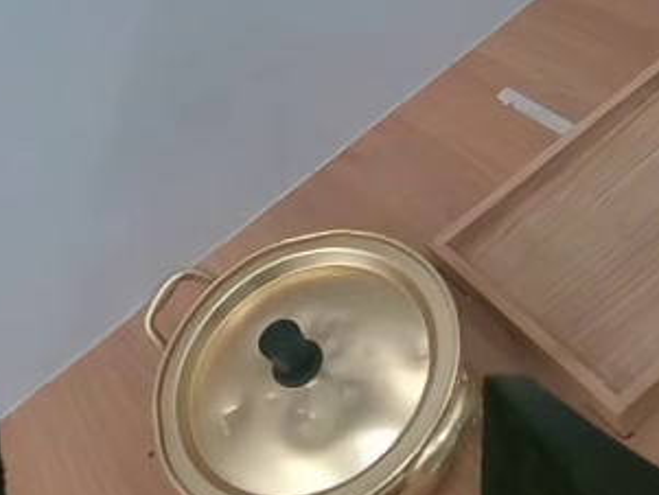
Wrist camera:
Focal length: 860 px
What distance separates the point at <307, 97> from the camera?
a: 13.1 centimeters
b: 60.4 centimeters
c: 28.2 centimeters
b
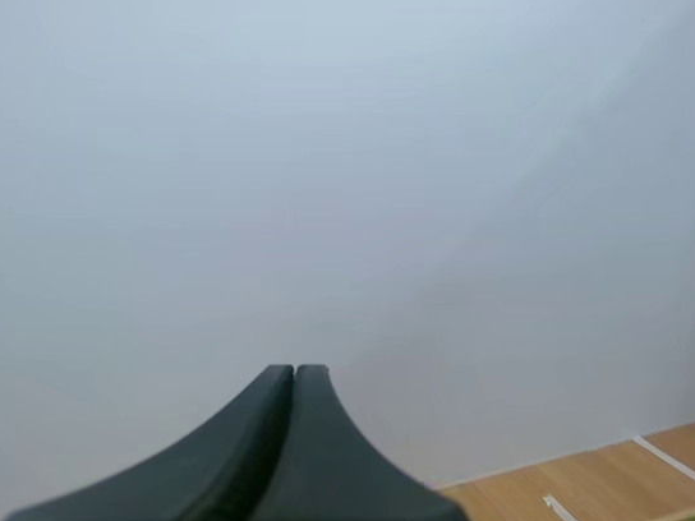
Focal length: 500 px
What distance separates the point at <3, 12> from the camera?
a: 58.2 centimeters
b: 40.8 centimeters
b
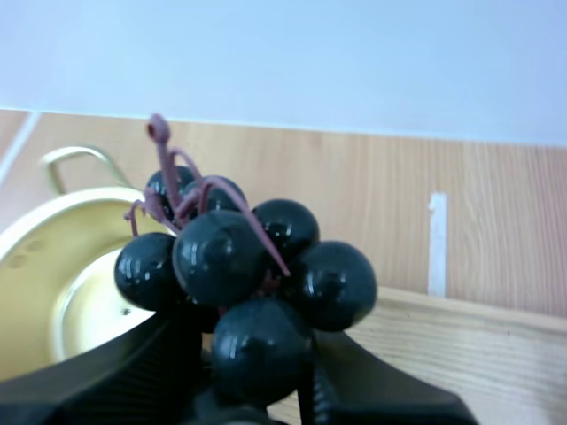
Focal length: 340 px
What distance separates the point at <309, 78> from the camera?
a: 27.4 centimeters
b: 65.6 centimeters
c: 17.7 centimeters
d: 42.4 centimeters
a
